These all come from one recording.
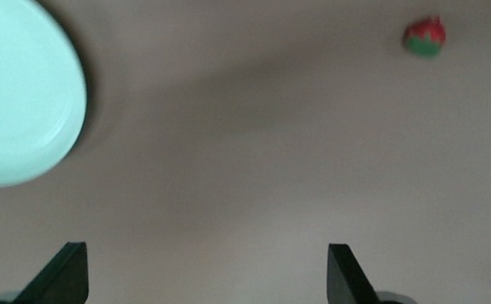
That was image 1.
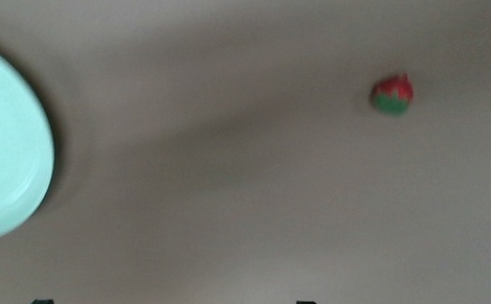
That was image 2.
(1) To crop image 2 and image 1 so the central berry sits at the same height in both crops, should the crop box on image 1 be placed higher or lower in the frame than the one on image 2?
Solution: higher
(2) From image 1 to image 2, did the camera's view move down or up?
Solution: up
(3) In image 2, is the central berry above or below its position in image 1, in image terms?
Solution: below
